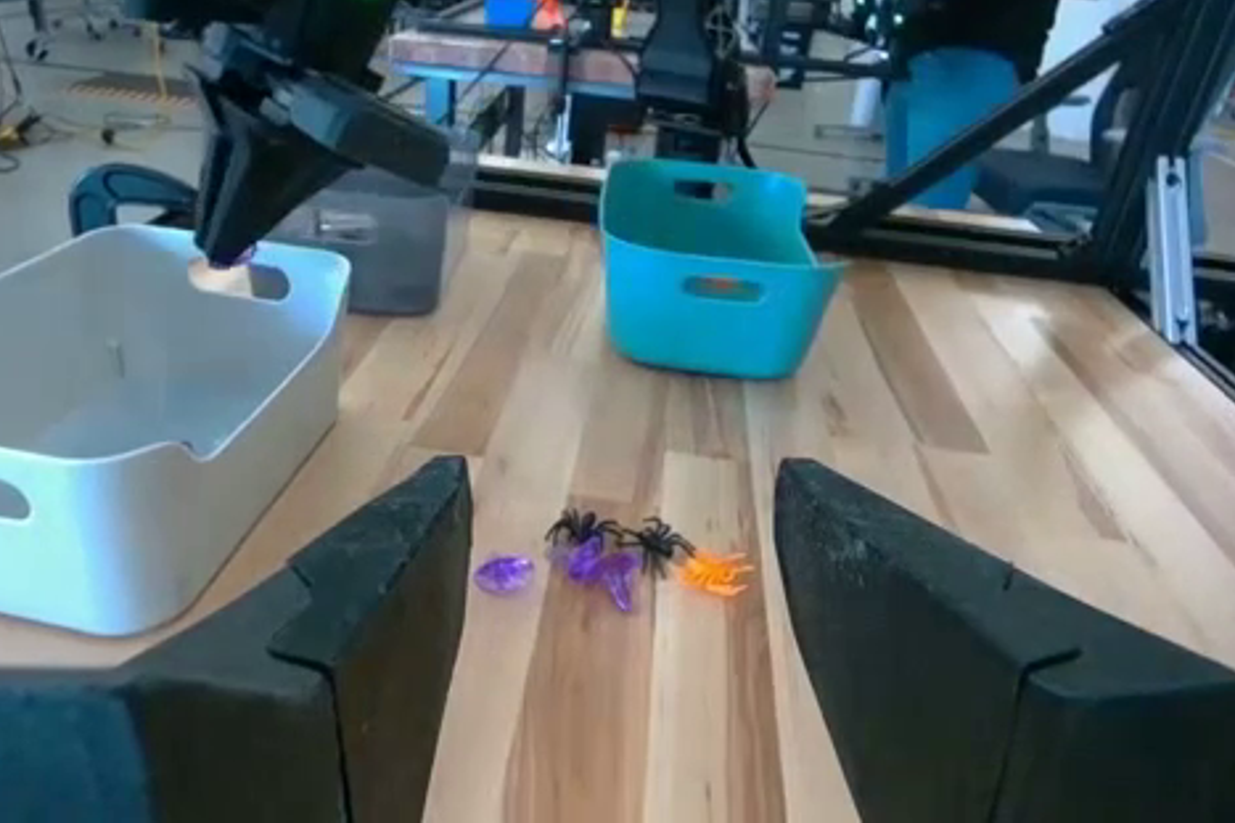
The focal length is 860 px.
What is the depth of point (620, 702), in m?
0.296
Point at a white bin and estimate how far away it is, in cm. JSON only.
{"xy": [62, 435], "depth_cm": 40.5}
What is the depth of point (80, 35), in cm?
527.2
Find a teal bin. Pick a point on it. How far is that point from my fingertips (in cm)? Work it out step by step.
Where the fingertips would meet: at (633, 504), depth ≈ 11.0 cm
Teal bin: at (720, 284), depth ≈ 50.2 cm
Forward = object depth − fingertip depth = 50.2 − 11.0 = 39.2 cm
Right of the fingertips ≈ 8.7 cm
Down from the fingertips ≈ -6.0 cm
Distance = √(forward² + right² + down²) = √(39.2² + 8.7² + (-6.0)²) = 40.6 cm
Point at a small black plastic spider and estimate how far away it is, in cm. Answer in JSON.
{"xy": [657, 541], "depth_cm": 37.2}
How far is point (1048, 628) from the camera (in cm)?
6.5
